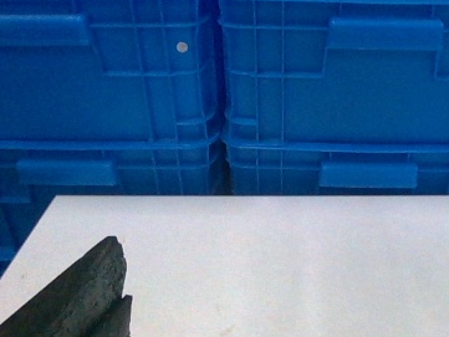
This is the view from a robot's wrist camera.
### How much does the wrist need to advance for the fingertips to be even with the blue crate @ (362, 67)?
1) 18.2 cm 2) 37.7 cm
2)

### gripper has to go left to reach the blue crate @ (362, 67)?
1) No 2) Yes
1)

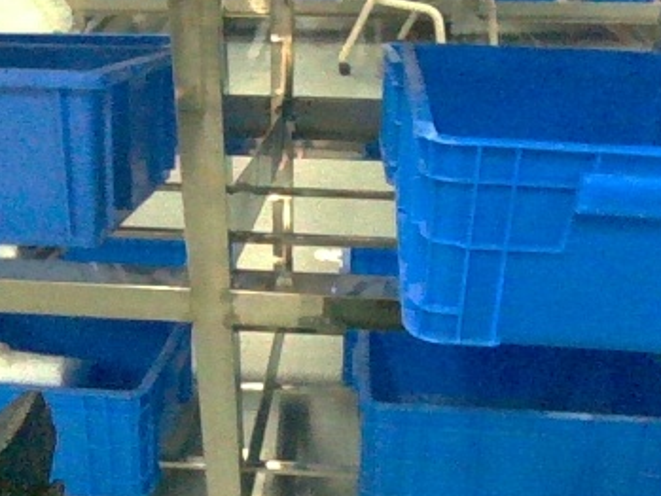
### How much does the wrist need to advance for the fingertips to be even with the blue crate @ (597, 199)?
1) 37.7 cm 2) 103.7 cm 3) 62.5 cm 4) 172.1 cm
1)

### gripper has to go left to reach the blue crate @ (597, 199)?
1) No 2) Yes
1)

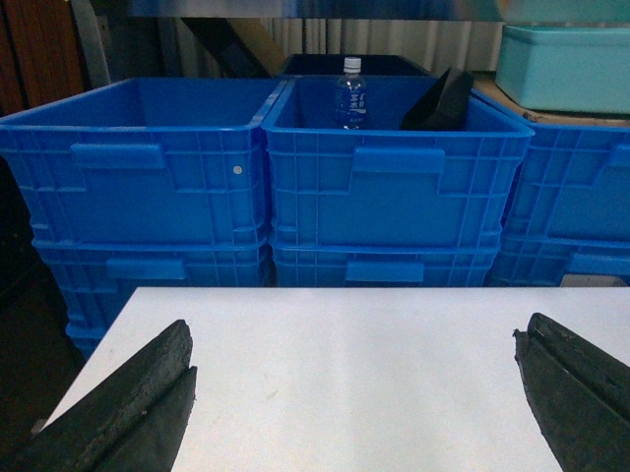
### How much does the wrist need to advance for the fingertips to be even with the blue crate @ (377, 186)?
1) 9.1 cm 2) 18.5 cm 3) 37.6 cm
3)

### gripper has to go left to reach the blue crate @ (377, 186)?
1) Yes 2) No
2)

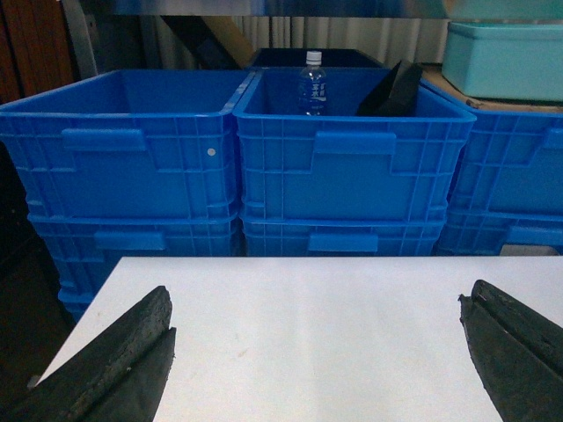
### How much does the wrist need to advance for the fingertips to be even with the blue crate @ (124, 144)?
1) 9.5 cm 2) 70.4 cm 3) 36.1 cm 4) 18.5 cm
3)

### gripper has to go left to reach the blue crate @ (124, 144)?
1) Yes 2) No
1)

